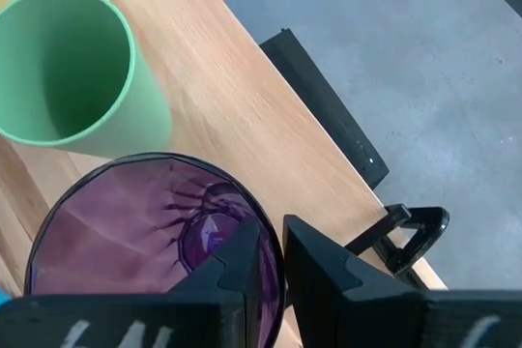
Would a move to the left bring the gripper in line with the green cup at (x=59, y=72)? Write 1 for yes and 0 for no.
1
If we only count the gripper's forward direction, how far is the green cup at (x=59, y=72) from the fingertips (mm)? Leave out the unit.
122
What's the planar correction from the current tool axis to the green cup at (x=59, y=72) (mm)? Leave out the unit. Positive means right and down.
(-134, -47)
